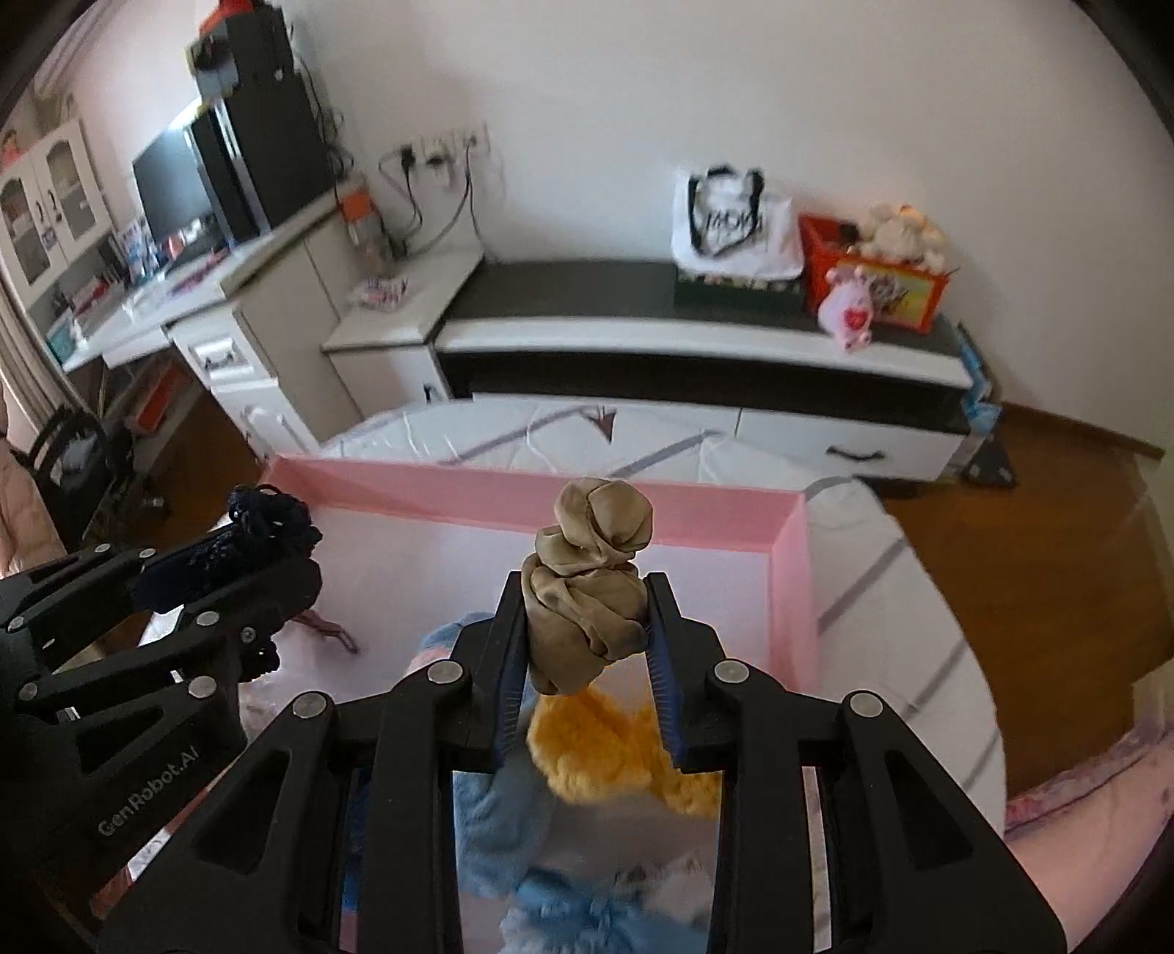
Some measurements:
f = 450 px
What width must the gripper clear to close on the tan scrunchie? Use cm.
3.1 cm
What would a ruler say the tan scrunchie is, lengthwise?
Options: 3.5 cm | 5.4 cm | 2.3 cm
5.4 cm
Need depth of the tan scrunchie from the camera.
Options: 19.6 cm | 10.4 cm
10.4 cm
